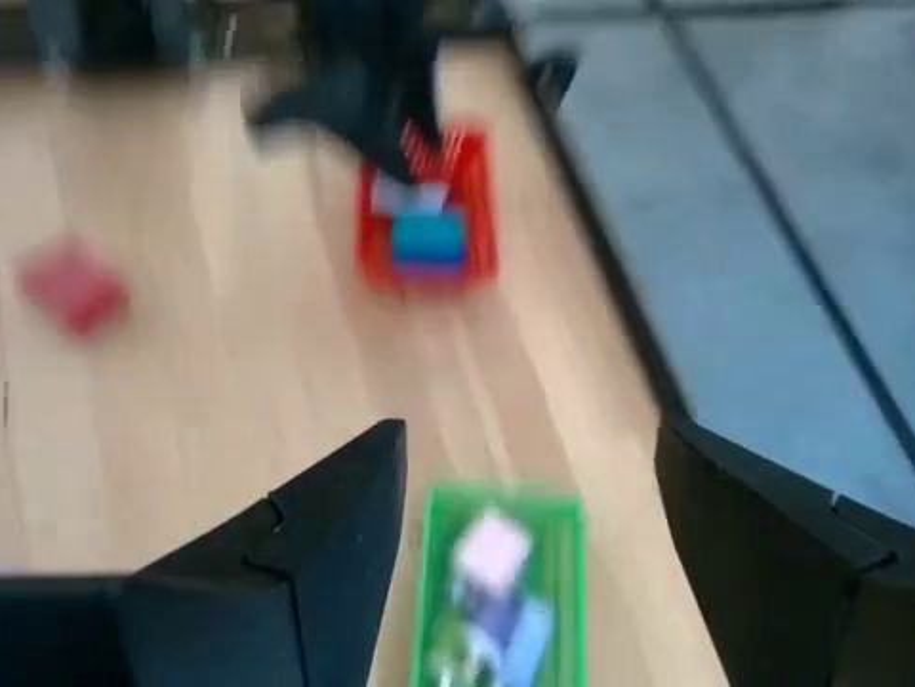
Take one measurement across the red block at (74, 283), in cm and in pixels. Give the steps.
True span ≈ 4.7 cm
Edge pixels: (47, 311), (97, 261)
Span in pixels = sqrt((97 - 47)^2 + (311 - 261)^2) = 71 px
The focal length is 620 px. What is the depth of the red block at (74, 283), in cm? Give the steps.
Depth = focal length * true span / span in pixels = 620 * 4.7 / 71 = 41.0 cm
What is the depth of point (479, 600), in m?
0.398
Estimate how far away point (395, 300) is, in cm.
52.4
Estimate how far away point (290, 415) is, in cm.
46.6
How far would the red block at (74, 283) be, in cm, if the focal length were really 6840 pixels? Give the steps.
Depth = focal length * true span / span in pixels = 6840 * 4.7 / 71 = 452.8 cm
